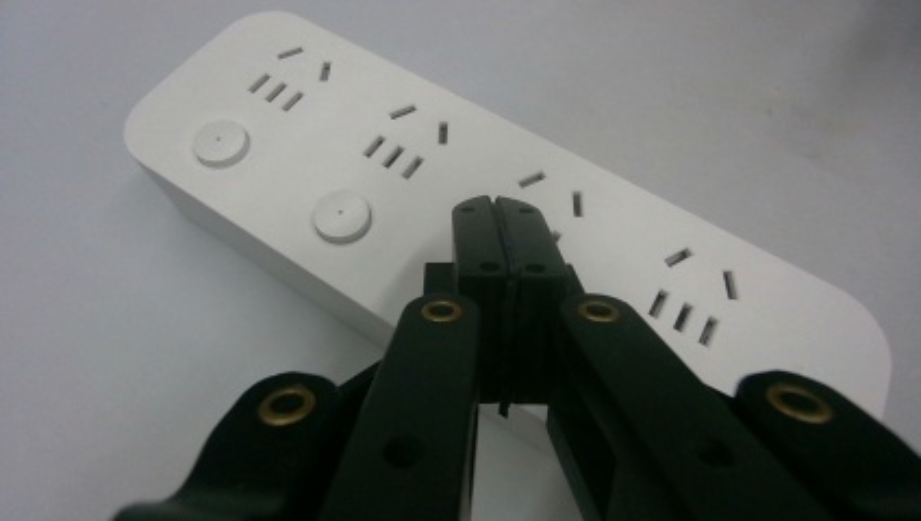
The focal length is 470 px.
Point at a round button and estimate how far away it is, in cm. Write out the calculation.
Position in the image: (222, 137)
Edge pixels: (199, 155), (243, 133)
Size in pixels = sqrt((243 - 199)^2 + (155 - 133)^2) = 49 px
Physical size: about 1.3 cm
Distance from the camera = focal length * physical size / size in pixels = 470 * 1.3 / 49 = 12.5 cm
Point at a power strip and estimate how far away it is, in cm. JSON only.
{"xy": [305, 146], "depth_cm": 13.0}
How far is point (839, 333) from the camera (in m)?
0.111
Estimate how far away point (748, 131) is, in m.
0.175
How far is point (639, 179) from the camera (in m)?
0.165
